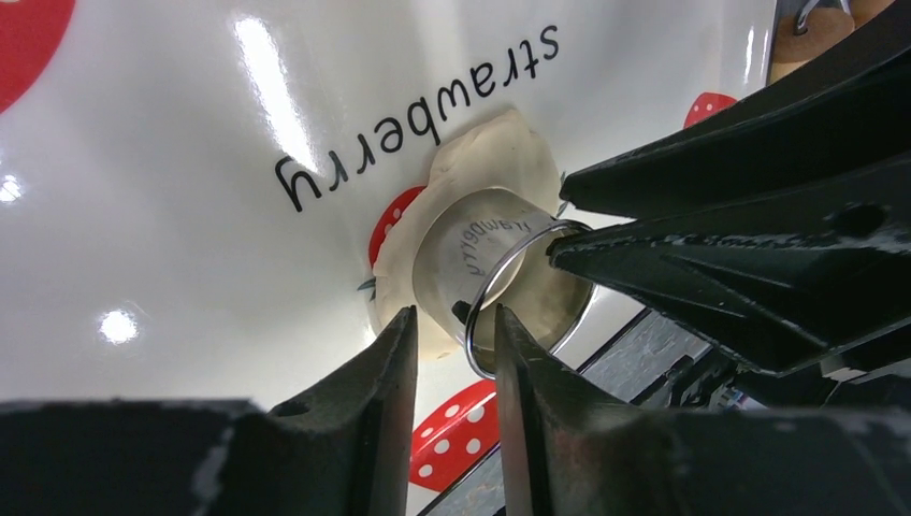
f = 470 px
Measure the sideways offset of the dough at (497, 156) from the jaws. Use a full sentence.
With respect to the gripper tips, the lateral displacement of the dough at (497, 156) is 0.014 meters to the right.
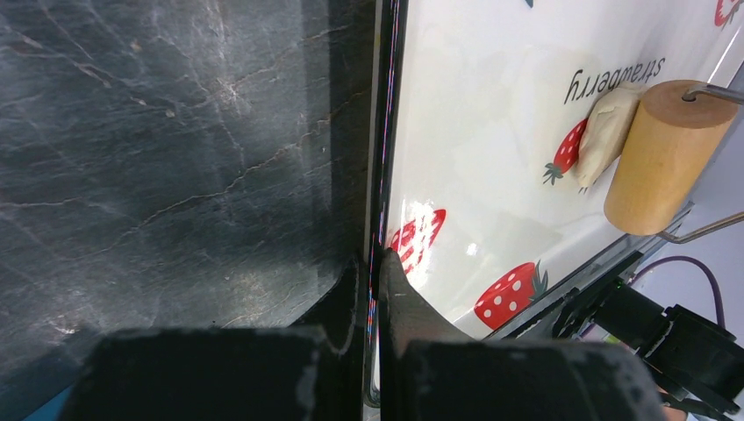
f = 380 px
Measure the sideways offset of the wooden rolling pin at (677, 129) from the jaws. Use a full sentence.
With respect to the gripper tips, the lateral displacement of the wooden rolling pin at (677, 129) is 0.155 meters to the right.
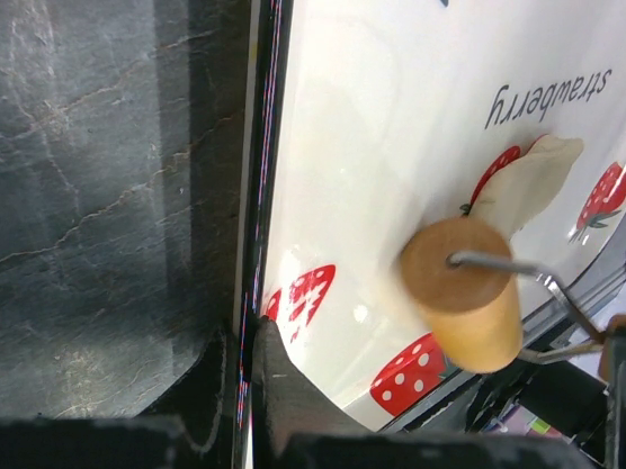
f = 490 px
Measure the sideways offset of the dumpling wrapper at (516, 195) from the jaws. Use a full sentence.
With respect to the gripper tips, the lateral displacement of the dumpling wrapper at (516, 195) is 0.120 meters to the right.
